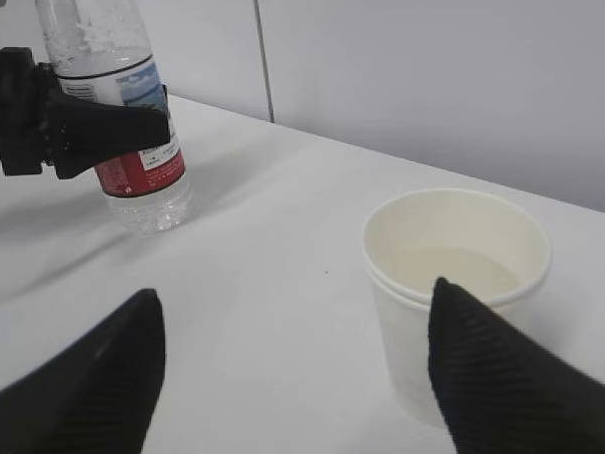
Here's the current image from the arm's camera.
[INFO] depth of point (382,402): 23.9 centimeters
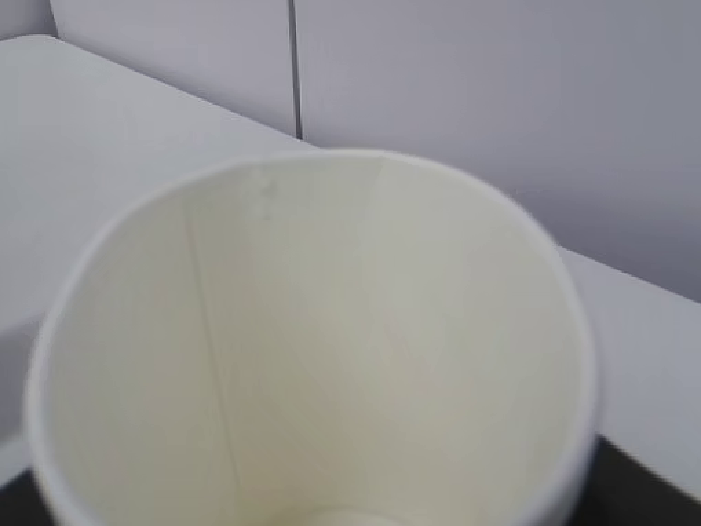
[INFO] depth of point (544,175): 35.9 centimeters
